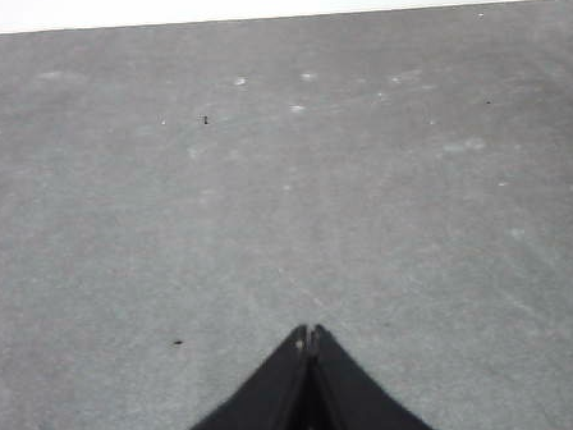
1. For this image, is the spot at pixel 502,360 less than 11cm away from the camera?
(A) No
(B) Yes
A
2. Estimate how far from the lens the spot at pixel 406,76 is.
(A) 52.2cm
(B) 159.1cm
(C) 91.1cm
A
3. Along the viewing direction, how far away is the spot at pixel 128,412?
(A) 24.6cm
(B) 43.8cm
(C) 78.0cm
A
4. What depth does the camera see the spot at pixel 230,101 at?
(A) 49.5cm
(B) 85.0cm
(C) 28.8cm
A
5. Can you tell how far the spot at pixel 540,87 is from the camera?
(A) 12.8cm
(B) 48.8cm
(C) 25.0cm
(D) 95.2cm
B
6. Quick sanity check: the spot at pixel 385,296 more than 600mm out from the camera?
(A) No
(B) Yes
A
